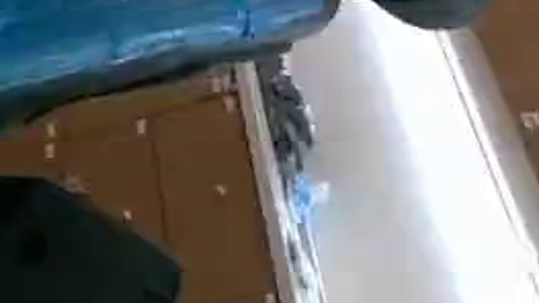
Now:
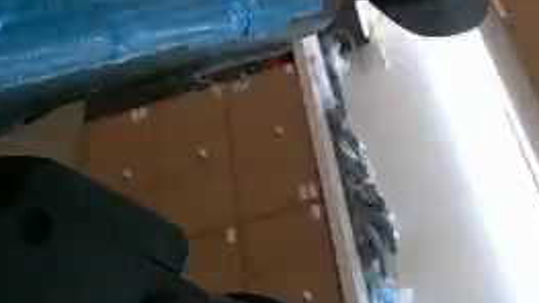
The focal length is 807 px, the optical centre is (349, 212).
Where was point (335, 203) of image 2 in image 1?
[249, 95]
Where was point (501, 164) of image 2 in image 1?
[419, 58]
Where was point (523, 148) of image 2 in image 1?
[442, 42]
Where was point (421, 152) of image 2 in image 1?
[339, 44]
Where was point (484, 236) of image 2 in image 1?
[401, 131]
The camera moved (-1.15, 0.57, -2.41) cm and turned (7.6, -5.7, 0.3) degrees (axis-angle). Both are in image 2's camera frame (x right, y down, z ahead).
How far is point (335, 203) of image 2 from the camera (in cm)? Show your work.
Same point in image 1: (249, 95)
Lens distortion: small
With the camera's turn undone = (249, 95) rotated by (-7.6, 5.7, -0.3) degrees = (330, 204)
Disparity in x = 330 - 335 = -5 px, too small to triangulate
Depth ≈ 226.6 cm
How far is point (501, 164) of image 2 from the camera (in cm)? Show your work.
Same point in image 1: (419, 58)
Lens distortion: small
With the camera's turn undone = (419, 58) rotated by (-7.6, 5.7, -0.3) degrees = (499, 165)
Disparity in x = 499 - 501 = -2 px, too small to triangulate
Depth ≈ 258.7 cm
